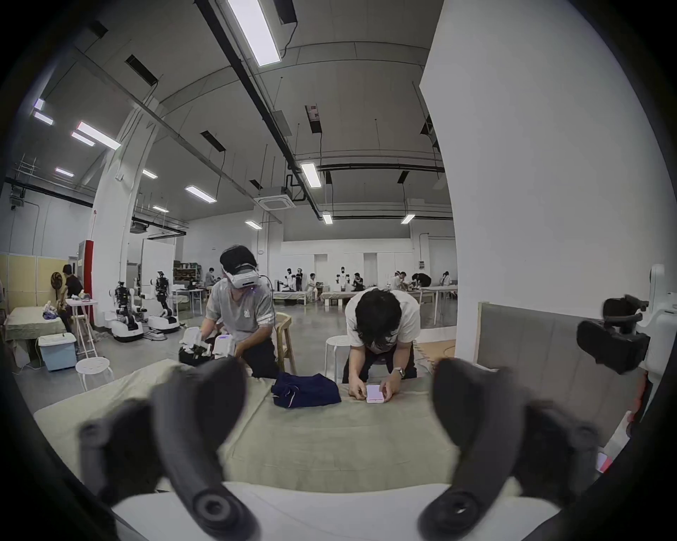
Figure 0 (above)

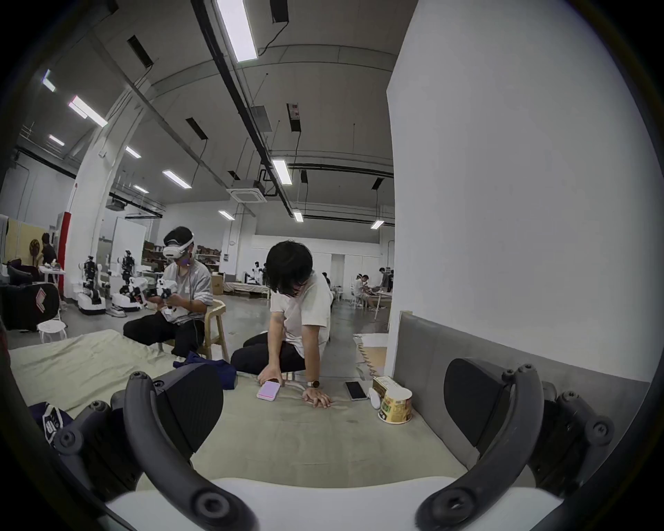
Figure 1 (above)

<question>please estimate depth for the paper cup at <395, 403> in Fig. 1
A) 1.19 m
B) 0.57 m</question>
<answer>B) 0.57 m</answer>
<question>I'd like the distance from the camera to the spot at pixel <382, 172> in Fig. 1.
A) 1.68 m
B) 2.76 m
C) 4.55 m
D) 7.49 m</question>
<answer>C) 4.55 m</answer>
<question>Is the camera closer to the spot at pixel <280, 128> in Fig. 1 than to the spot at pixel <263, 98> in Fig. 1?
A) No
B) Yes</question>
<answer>A) No</answer>
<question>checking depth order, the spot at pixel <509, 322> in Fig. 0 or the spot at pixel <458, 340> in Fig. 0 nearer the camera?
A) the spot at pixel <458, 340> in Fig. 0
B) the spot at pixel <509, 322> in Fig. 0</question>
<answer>B) the spot at pixel <509, 322> in Fig. 0</answer>
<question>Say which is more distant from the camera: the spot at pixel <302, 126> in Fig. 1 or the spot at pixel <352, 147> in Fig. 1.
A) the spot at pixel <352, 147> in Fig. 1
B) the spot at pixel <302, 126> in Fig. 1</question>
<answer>A) the spot at pixel <352, 147> in Fig. 1</answer>
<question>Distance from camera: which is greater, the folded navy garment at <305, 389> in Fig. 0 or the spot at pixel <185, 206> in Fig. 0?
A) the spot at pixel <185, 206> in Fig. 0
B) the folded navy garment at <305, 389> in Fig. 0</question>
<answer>A) the spot at pixel <185, 206> in Fig. 0</answer>
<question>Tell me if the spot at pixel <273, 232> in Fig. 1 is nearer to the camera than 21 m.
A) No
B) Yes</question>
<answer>B) Yes</answer>
